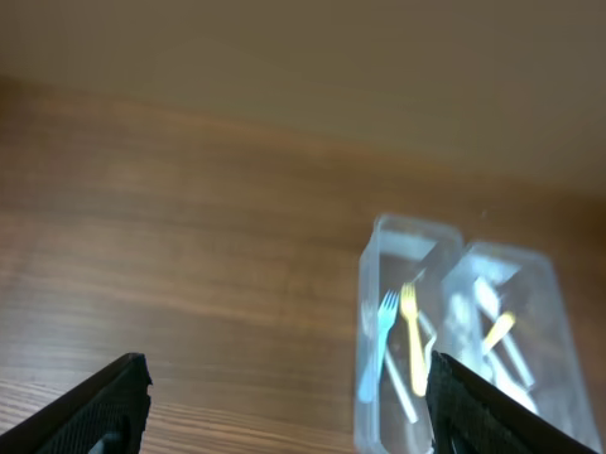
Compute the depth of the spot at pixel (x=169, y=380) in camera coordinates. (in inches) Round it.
Roughly 20 in.
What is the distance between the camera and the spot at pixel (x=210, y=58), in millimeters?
Roughly 661 mm.
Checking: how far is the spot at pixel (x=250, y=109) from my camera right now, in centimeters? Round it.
Roughly 74 cm.
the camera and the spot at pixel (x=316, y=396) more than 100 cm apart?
No.
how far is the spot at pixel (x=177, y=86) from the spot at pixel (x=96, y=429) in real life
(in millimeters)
Roughly 726 mm.
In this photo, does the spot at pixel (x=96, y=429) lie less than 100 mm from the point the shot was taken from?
Yes.
